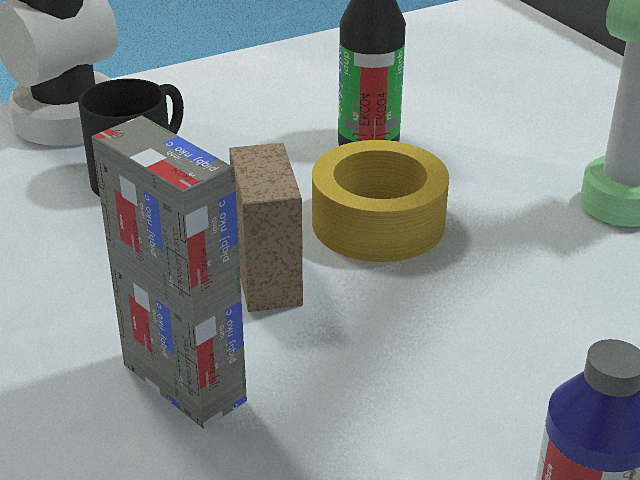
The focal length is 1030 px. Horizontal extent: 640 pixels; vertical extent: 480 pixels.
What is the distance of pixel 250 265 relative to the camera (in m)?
0.742

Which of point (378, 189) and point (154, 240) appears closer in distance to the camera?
point (154, 240)

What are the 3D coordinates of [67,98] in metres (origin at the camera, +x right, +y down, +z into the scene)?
(-0.234, -0.131, 0.959)

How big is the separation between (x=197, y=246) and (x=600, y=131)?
53.8 centimetres

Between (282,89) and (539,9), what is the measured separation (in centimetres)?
36.5

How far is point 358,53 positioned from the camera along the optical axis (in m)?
0.895

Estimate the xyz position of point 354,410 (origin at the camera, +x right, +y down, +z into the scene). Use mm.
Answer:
(23, 113, 683)

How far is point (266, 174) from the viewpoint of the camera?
74.2 cm

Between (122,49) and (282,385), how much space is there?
200.1 centimetres

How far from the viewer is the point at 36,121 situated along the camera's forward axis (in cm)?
95.0

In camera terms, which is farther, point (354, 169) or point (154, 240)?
point (354, 169)

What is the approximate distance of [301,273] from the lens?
755mm

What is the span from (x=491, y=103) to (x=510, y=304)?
0.325 metres

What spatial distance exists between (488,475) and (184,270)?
226 mm

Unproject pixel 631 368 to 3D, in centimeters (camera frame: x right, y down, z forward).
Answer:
(15.8, 6.5, 52.6)

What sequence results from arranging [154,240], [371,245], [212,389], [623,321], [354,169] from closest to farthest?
[154,240] → [212,389] → [623,321] → [371,245] → [354,169]

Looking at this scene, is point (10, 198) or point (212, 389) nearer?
point (212, 389)

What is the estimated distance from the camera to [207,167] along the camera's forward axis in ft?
1.916

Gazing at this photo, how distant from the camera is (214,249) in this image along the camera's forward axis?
23.72 inches

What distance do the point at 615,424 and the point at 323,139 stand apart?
510 millimetres

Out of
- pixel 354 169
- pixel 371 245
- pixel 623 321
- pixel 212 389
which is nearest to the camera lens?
pixel 212 389

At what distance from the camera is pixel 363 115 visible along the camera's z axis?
3.044 feet

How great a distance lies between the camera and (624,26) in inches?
30.81
